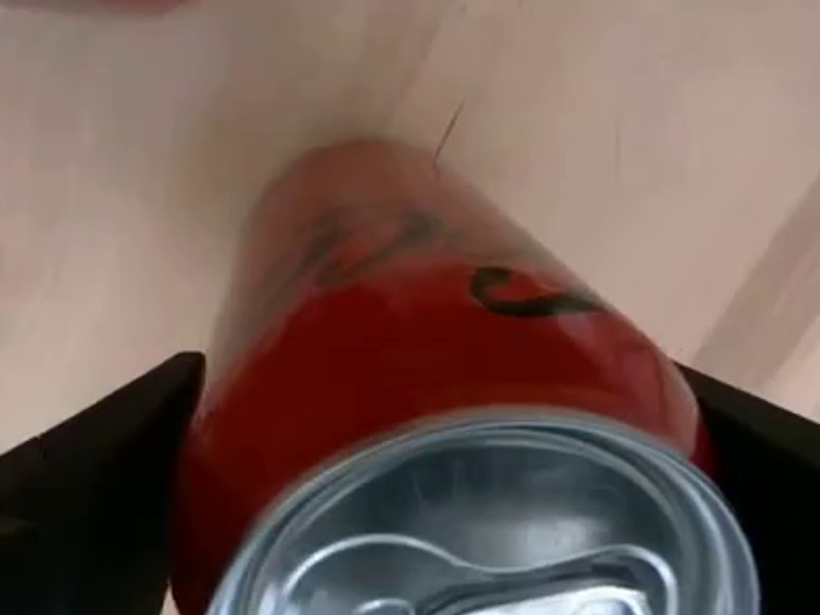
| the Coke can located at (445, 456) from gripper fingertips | 43 millimetres |
